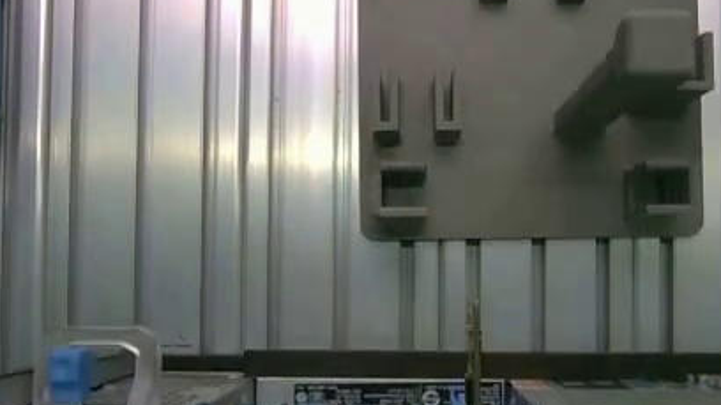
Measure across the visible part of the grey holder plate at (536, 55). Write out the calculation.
Physical span ≈ 20.2 cm
Opposite edges: (359, 53), (711, 53)
Apparent span = 711 - 359 = 352 px
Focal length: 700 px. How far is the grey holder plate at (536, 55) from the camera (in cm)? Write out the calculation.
Depth = focal length * physical span / apparent span = 700 * 20.2 / 352 = 40.2 cm
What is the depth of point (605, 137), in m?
0.42
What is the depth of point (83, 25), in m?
0.42
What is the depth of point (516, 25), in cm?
42.2
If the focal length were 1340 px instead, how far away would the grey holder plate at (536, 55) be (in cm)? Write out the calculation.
Depth = focal length * physical span / apparent span = 1340 * 20.2 / 352 = 76.9 cm
